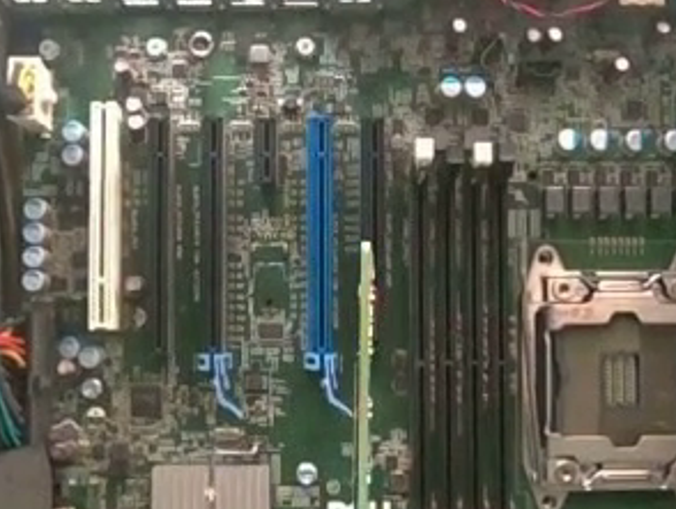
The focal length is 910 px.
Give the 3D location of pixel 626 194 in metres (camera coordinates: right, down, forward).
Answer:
(0.111, -0.023, 0.352)

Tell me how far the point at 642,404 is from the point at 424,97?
0.145m

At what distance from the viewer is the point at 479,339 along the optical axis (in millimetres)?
346

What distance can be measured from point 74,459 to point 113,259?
3.07 inches

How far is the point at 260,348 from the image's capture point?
1.136ft

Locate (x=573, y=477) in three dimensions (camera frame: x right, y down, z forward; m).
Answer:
(0.089, 0.084, 0.339)

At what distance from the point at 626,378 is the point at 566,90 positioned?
11.4 centimetres

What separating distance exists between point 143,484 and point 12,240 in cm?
10.6

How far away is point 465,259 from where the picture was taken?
0.349 m

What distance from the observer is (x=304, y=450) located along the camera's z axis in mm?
343

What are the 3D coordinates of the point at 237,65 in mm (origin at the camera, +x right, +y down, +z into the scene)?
(-39, -73, 356)

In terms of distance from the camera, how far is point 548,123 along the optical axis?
358 millimetres

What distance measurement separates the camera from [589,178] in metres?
0.356

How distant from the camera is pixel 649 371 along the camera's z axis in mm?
348

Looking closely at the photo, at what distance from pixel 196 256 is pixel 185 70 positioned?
7.3cm

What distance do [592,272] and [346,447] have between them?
0.380ft

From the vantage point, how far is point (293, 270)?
0.349 metres

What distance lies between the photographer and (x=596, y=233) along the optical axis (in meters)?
0.355
